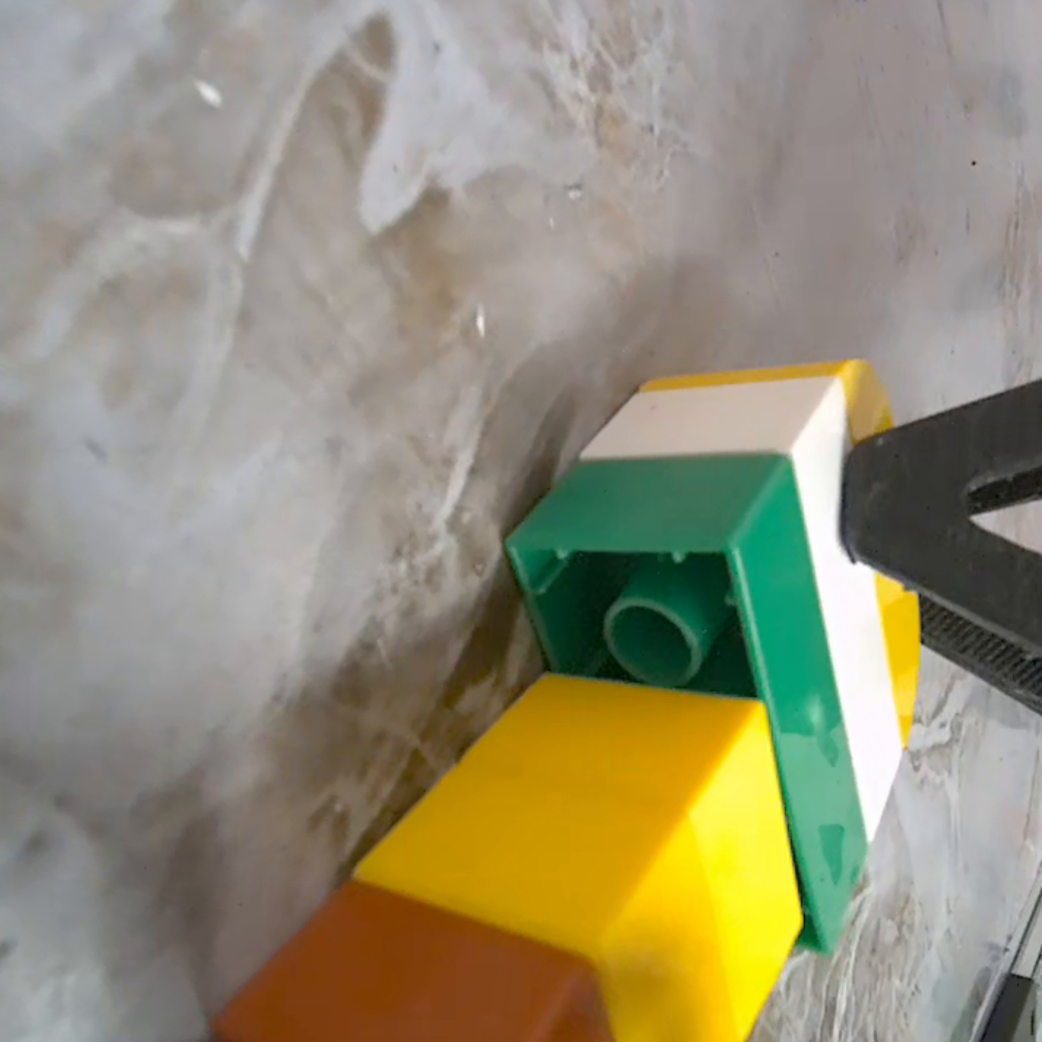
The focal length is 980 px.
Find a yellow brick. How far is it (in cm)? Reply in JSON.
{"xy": [594, 835], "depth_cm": 10.1}
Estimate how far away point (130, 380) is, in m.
0.083
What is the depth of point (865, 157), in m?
0.232
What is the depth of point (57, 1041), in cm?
8.0
